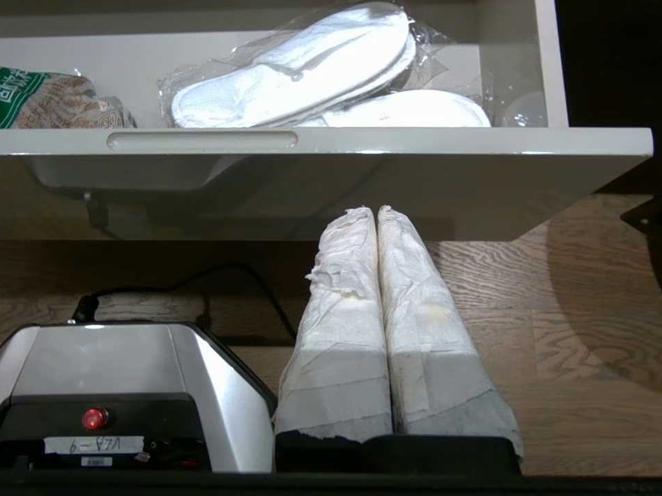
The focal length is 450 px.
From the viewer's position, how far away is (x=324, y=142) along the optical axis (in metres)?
0.27

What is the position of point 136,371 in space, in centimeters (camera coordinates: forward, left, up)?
(58.0, 25.3, -16.2)

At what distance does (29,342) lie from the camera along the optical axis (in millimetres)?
598

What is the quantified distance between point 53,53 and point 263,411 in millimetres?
518

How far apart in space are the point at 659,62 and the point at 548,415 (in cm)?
75.7

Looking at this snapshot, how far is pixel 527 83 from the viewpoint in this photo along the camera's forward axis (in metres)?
0.36

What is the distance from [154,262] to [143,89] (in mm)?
429

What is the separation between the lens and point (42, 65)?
53.2cm

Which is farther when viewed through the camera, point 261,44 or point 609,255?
point 609,255

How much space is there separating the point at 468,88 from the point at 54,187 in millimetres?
415

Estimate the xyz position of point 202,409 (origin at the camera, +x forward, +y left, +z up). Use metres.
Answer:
(0.569, 0.164, -0.208)

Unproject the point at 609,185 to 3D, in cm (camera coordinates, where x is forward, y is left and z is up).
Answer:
(85.2, -54.6, 12.1)

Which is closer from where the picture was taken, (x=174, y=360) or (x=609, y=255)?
(x=174, y=360)

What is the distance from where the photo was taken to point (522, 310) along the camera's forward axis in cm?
80.2

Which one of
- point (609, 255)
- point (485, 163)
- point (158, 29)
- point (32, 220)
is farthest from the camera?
point (609, 255)

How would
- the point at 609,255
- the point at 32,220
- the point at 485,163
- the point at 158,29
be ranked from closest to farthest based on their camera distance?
the point at 485,163
the point at 32,220
the point at 158,29
the point at 609,255

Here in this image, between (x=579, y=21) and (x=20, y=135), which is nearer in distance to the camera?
(x=20, y=135)

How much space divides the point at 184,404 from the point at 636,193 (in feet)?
2.89

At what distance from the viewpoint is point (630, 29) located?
0.92m

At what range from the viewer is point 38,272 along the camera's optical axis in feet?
2.87

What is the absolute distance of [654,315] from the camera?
797 mm

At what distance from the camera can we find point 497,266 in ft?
2.71

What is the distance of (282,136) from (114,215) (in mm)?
210
